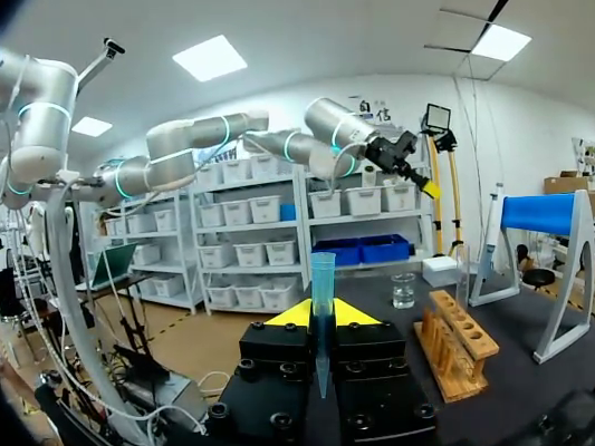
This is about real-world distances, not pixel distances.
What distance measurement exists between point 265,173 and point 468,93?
8.867 ft

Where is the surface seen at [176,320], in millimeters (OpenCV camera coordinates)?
(-1361, 1072, 2208)

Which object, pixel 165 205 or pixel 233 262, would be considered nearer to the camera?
pixel 233 262

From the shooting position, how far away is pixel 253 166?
2.240 meters

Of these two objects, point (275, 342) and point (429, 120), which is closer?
point (275, 342)

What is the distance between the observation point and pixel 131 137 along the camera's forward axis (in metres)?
3.251

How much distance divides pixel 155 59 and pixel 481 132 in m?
3.783

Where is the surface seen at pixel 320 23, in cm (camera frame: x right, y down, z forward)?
(14.5, -174.9, 151.6)

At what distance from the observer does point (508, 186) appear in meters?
2.006

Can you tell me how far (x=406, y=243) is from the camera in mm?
1838

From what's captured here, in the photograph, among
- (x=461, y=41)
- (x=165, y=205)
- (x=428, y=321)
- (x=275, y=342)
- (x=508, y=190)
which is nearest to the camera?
(x=275, y=342)

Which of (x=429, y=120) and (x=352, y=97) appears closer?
(x=429, y=120)

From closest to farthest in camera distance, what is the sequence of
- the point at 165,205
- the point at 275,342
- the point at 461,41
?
the point at 275,342 → the point at 461,41 → the point at 165,205

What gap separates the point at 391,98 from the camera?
2.307m

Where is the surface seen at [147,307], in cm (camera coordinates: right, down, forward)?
(-205.9, 113.3, 258.0)

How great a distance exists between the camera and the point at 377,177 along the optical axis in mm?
1969

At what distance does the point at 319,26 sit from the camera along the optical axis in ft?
5.076

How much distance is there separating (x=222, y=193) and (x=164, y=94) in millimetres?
1570

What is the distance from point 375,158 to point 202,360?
5.946ft

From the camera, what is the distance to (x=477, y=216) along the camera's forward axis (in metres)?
2.135

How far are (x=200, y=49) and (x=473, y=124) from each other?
312.8 cm

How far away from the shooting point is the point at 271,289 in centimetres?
221.9

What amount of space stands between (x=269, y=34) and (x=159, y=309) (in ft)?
10.890
